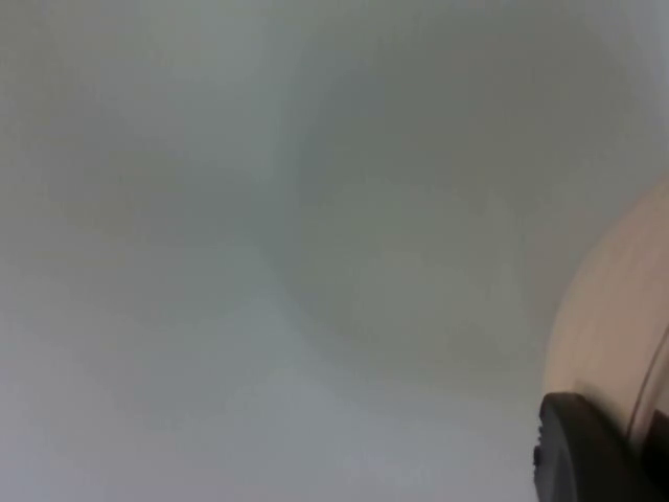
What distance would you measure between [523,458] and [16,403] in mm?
173

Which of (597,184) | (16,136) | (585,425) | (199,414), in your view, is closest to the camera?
(585,425)

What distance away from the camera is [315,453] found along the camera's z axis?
0.712 ft

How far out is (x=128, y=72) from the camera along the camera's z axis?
0.182 m

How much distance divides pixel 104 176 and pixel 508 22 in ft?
0.443

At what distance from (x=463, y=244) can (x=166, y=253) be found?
98 millimetres

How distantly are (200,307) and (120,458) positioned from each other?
0.053 meters

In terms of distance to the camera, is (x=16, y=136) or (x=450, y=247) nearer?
(x=16, y=136)

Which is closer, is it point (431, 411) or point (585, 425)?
point (585, 425)

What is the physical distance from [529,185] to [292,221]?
0.274 feet

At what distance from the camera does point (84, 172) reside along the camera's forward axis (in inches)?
7.20

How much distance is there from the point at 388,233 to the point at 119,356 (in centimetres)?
9.2

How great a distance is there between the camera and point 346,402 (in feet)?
0.711

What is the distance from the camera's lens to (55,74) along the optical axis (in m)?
0.177

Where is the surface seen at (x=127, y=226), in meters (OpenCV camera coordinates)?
(-0.062, -0.011, 0.189)

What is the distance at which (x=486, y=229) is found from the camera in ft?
0.721

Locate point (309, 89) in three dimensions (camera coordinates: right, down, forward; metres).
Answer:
(-0.009, -0.053, 0.196)

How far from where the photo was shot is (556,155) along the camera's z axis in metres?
0.221

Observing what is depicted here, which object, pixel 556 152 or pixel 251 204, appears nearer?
pixel 251 204

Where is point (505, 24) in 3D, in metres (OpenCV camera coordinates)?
(0.054, -0.077, 0.208)

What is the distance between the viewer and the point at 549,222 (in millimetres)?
226

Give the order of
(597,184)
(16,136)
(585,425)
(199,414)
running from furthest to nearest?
(597,184) > (199,414) > (16,136) > (585,425)

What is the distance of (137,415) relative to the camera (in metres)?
0.199
